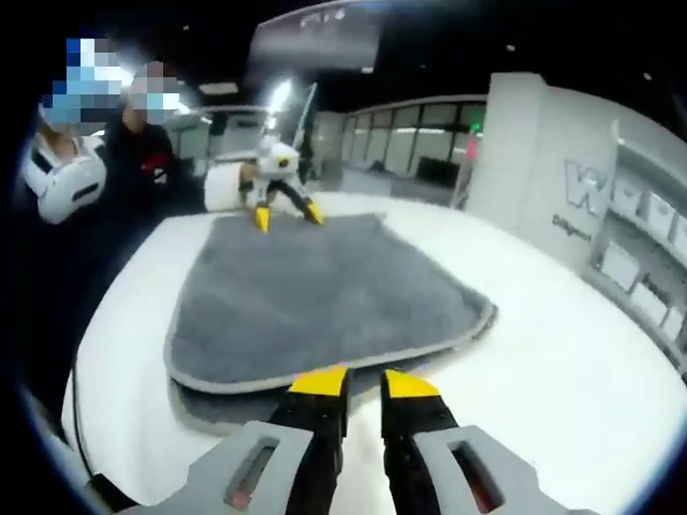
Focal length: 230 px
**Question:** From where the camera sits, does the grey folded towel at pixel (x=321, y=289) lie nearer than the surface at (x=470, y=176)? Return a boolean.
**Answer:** true

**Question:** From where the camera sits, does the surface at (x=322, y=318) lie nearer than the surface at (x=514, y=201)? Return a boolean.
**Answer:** true

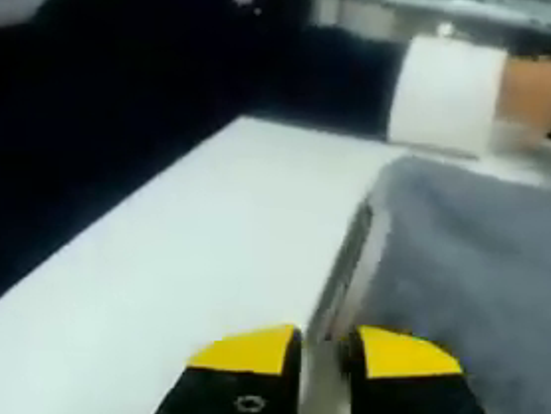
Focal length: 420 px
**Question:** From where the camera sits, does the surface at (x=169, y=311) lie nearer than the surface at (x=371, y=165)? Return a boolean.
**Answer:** true

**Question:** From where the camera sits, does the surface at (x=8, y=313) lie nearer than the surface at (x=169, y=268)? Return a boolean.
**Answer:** true

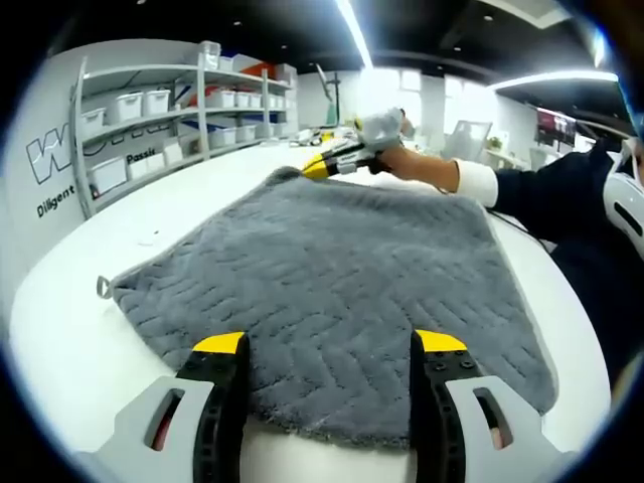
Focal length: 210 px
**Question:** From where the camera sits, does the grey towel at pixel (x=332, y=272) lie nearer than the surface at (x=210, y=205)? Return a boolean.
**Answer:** true

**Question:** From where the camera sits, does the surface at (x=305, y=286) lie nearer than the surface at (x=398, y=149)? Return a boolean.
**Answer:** true

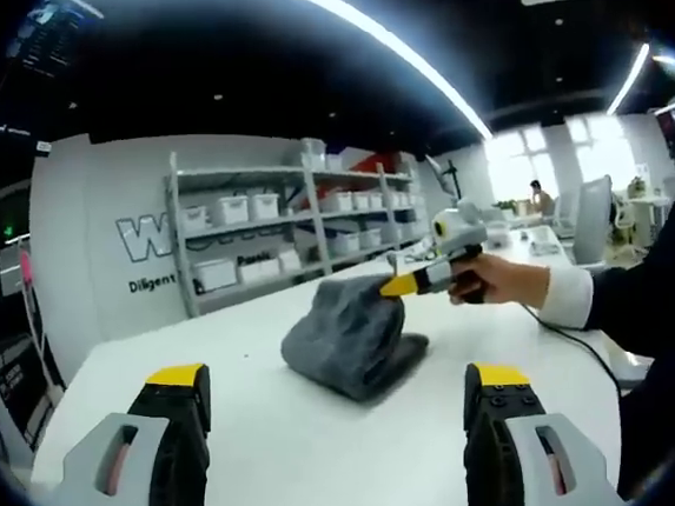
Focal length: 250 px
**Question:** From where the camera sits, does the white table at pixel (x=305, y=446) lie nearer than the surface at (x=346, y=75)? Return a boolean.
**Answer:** true

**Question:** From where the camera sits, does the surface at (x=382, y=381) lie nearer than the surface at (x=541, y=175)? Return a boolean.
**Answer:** true

